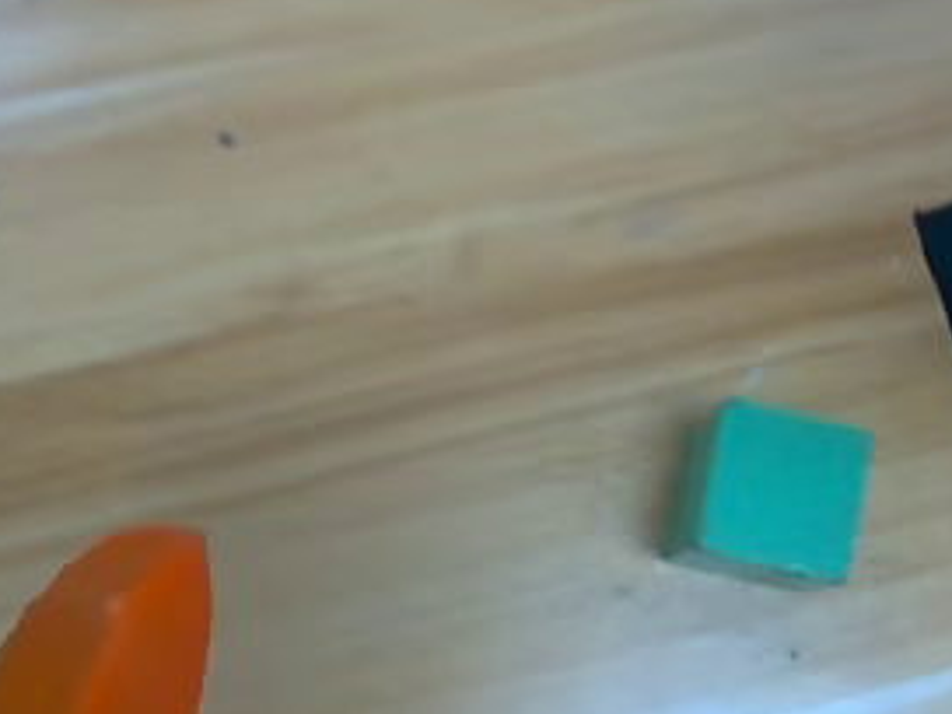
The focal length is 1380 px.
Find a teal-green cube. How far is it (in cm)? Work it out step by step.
Location: (768, 512)
Opposite edges: (685, 476), (860, 511)
Size in pixels = √((860 − 685)² + (511 − 476)²) = 178 px
True size ≈ 4.5 cm
Distance from the camera = focal length × true size ÷ size in pixels = 1380 × 4.5 ÷ 178 = 34.9 cm
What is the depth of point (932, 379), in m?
0.400
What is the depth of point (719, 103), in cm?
40.5
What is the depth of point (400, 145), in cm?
39.4
